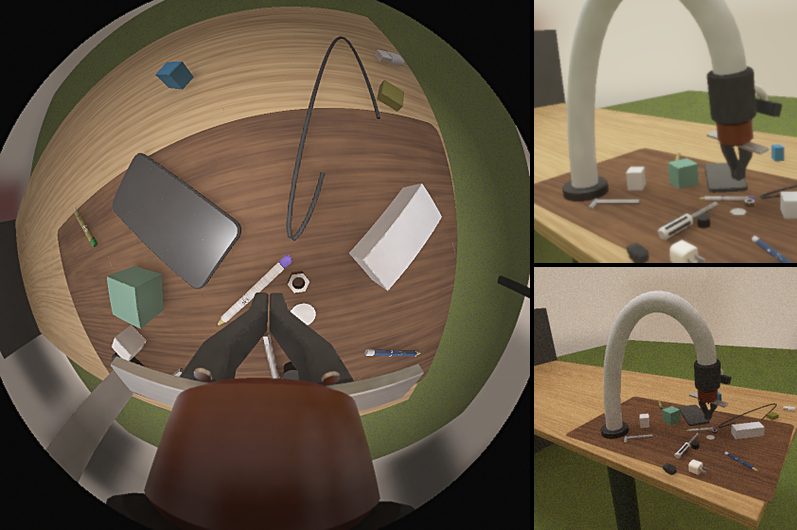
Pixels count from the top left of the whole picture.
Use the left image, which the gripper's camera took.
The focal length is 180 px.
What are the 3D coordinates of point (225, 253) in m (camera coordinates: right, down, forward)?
(-0.033, -0.010, 0.147)

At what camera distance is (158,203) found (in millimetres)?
142

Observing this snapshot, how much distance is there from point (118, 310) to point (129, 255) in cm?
6.7

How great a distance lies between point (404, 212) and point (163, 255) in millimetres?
211

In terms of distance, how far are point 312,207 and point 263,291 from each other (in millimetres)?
84

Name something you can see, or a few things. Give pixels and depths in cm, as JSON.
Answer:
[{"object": "pencil", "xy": [390, 353], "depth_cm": 15.7}, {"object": "phone", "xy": [175, 221], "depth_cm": 14.4}, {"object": "cap", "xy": [290, 371], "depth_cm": 16.3}, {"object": "cube", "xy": [136, 295], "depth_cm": 12.7}, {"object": "coin", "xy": [304, 312], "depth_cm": 15.9}, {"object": "box", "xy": [398, 235], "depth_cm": 10.7}]

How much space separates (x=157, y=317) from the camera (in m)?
0.182

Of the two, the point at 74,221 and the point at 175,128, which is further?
the point at 74,221

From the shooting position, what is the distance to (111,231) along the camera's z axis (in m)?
0.163

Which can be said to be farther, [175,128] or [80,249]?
[80,249]

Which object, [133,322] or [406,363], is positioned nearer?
[133,322]

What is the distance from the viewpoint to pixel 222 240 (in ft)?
0.473

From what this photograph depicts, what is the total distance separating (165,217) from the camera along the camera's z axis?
5.67 inches

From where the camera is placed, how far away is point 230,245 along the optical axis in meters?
0.145

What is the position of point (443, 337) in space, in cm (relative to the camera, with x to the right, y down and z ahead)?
(139.2, 56.5, 80.9)

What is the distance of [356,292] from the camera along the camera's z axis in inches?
5.98

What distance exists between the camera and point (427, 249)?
134 mm

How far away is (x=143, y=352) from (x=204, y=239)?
0.691 ft
